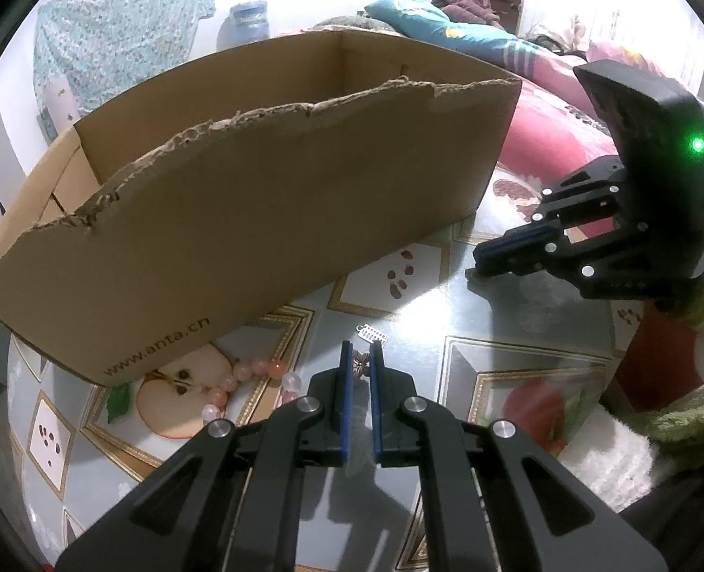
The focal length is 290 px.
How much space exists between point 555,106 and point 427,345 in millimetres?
517

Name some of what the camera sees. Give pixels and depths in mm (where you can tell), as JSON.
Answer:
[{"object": "small green light", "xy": [698, 144]}, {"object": "boxy black housing", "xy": [657, 138]}, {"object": "torn brown cardboard box", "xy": [266, 207], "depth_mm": 100}, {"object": "small bronze flower-shaped charm", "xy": [359, 365]}]

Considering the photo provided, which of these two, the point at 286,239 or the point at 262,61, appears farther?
the point at 262,61

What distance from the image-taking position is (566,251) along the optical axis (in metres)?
0.12

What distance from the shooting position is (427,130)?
110 millimetres

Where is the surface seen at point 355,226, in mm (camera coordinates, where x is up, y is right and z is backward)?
(29, 2, -139)

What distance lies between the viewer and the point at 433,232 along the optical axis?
19.0 cm

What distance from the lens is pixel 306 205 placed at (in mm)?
110

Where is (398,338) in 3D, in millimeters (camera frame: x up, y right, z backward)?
(-28, 24, -149)

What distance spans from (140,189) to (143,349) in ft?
0.30

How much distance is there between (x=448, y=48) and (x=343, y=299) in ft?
2.33

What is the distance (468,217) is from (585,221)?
92 mm

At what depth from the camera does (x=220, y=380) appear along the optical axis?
0.13m

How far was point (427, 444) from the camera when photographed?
0.06m

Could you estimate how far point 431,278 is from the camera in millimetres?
171

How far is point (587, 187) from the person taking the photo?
0.432 feet

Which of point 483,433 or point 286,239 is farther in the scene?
point 286,239

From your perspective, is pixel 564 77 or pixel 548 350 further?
pixel 564 77
